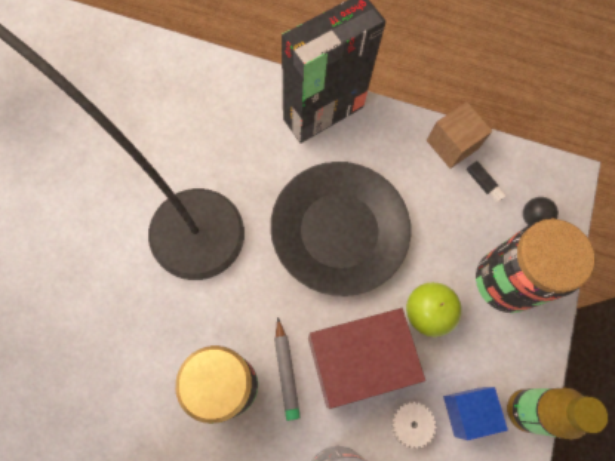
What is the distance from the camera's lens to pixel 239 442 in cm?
55.1

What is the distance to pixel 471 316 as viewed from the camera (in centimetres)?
60.0

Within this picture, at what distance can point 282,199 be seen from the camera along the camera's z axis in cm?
61.7

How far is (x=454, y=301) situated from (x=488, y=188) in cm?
16.6

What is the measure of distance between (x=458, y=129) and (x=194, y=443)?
46.2 centimetres

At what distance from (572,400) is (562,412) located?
0.016m

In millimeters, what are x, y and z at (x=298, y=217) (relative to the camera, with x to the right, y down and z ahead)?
(-10, -16, 623)

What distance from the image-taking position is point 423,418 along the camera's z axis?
21.69 inches

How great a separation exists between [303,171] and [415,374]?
266 millimetres

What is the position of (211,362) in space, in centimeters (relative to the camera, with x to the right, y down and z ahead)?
(-8.4, 11.6, 45.7)

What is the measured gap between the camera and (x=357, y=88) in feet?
2.020

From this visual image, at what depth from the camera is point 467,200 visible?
25.34 inches

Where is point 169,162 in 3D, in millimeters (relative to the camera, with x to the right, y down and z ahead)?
(-169, -84, 645)

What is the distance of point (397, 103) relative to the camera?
26.83 inches

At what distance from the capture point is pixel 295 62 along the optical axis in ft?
1.701

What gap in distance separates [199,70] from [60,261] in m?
0.295

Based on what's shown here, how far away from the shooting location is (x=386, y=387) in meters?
0.517
